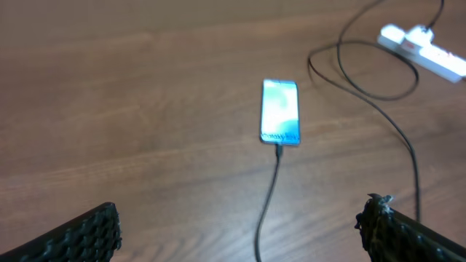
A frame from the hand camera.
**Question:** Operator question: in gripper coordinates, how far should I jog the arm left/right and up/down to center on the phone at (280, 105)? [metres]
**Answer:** The alignment correction needed for the phone at (280, 105) in gripper coordinates is 0.097 m right and 0.095 m down.

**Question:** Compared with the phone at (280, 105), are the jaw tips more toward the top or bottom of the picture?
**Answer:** The jaw tips are closer to the bottom edge than the phone at (280, 105).

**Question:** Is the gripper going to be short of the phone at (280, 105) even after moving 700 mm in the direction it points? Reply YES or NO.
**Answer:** NO

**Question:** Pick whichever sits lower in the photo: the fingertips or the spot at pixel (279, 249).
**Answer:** The spot at pixel (279, 249) is lower in the photo.

